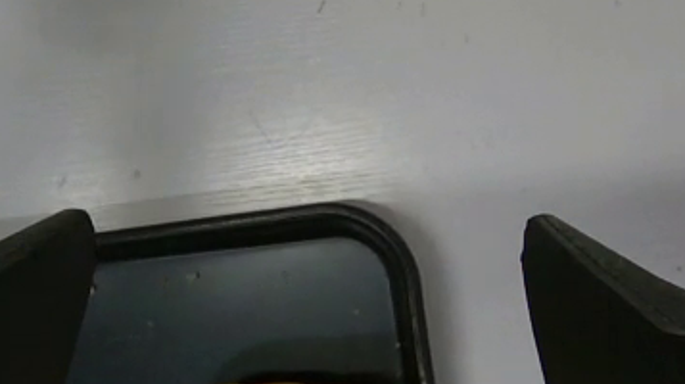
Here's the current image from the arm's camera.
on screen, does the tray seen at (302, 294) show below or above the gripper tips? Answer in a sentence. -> The tray seen at (302, 294) appears below the gripper tips in the picture.
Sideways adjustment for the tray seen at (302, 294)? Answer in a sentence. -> Measured left/right from the fingertips, the tray seen at (302, 294) sits 0.4 inches to the left.
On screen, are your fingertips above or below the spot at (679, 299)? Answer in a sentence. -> In the photo, the fingertips are above the spot at (679, 299).
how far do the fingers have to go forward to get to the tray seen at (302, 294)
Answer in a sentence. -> The fingertips would draw even with the tray seen at (302, 294) after a forward move of 3.2 inches.
